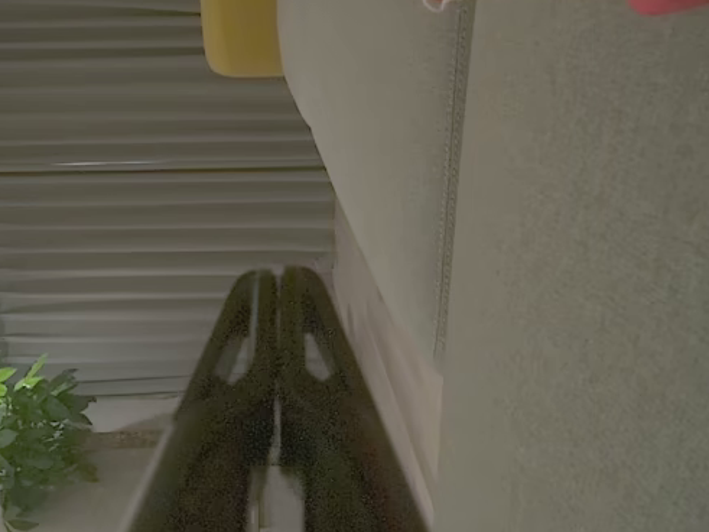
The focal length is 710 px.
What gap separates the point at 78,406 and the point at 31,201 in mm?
1157

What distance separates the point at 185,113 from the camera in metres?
3.657

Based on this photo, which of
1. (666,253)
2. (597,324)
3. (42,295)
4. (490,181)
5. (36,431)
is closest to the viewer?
(666,253)

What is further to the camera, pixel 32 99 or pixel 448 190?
pixel 32 99

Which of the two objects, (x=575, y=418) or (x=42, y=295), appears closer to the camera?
(x=575, y=418)

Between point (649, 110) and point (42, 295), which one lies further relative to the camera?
point (42, 295)

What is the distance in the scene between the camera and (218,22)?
2663mm

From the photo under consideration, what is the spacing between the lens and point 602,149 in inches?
9.54

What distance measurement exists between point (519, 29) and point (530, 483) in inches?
7.53

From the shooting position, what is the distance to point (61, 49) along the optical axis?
342.4 cm

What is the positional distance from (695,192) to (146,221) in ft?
12.668

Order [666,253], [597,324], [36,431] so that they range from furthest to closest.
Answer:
1. [36,431]
2. [597,324]
3. [666,253]

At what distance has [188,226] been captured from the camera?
12.803 ft

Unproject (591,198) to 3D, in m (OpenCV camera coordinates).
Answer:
(0.079, -0.023, 0.251)

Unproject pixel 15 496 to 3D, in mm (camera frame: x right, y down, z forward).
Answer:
(-1625, 1110, 3297)

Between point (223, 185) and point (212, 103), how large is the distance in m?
0.455

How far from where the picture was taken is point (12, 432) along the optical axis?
10.575 ft

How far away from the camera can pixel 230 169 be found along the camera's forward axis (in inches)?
150.09

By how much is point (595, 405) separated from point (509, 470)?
0.090 m

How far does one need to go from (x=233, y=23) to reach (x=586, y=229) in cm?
263.9

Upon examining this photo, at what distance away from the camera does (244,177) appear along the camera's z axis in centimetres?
384.5

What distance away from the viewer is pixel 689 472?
204 millimetres

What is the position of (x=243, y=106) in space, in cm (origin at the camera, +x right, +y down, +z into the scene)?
(-58.6, -84.1, 368.4)
